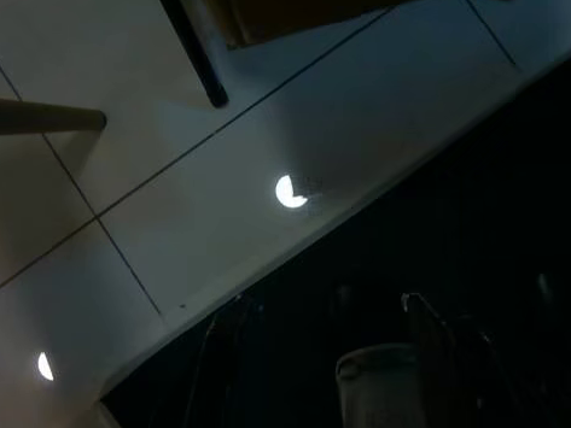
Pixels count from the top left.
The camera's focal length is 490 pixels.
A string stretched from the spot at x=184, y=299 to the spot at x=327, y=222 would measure 237 mm.
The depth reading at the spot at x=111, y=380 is 707 mm.
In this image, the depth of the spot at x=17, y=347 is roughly 720 mm.
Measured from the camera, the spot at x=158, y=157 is 707 mm away.
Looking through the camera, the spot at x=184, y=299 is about 703 mm away.
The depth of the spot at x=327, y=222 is 687 mm.
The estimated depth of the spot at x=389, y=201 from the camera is 680 mm.
